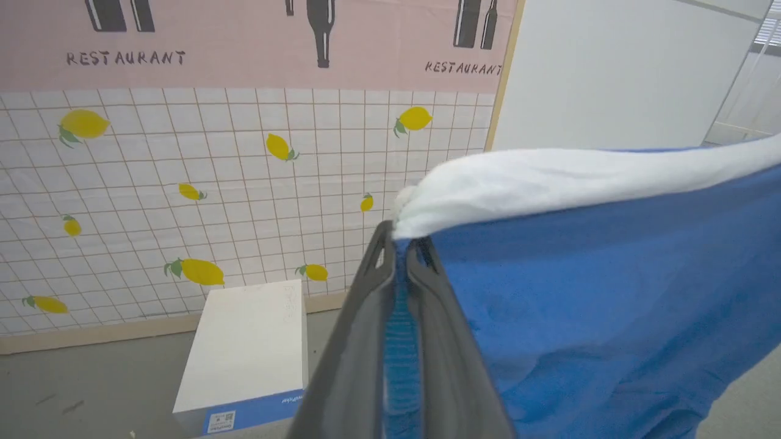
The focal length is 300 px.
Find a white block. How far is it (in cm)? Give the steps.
Pixel: (245, 378)
Edge pixels: (186, 365), (306, 350)
Span in the image = sqrt((306 - 186)^2 + (365 - 350)^2) = 121 px
Actual span: about 22.5 cm
Distance = focal length * actual span / span in the image = 300 * 22.5 / 121 = 55.8 cm
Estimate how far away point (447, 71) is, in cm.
59.0
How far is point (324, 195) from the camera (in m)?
0.654
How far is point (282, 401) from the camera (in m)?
0.512
